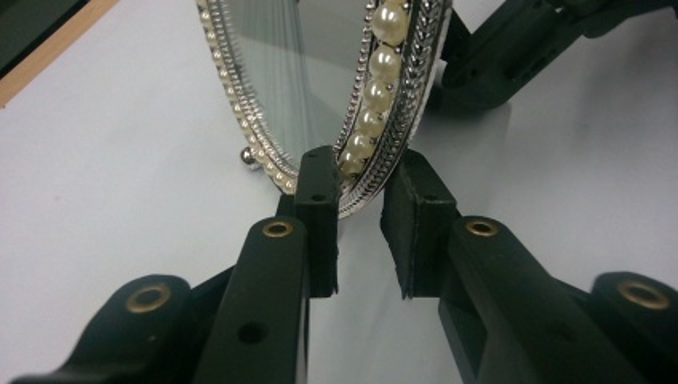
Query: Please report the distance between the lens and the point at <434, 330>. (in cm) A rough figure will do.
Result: 12 cm
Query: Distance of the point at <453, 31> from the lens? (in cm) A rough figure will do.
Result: 14 cm
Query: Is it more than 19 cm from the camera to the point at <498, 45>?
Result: No
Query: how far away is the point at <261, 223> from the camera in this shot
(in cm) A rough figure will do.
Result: 8 cm
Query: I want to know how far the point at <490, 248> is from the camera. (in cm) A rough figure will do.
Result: 7 cm
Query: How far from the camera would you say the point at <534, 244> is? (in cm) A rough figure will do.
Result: 13 cm
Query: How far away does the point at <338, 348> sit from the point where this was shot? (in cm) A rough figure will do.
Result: 13 cm
